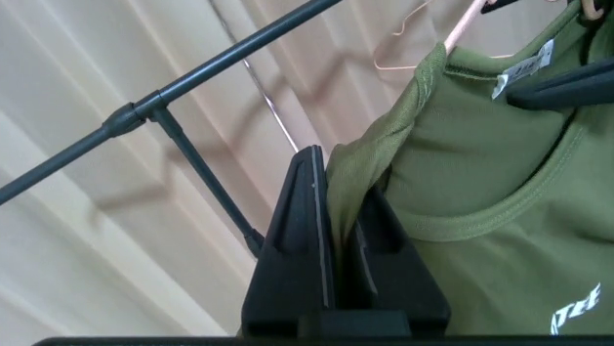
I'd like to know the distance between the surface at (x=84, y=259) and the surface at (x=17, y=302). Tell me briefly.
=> Estimated: 0.141 m.
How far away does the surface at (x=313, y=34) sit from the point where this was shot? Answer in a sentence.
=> The depth is 0.663 m.
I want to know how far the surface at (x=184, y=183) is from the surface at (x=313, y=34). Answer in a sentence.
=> I get 0.408 m.
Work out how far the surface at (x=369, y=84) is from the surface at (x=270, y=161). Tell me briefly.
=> Around 0.279 m.
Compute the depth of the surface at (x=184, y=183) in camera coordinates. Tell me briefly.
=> About 0.662 m.
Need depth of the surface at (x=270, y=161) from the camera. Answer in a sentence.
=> The camera is 0.706 m from the surface at (x=270, y=161).
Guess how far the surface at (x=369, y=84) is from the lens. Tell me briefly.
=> Roughly 0.719 m.
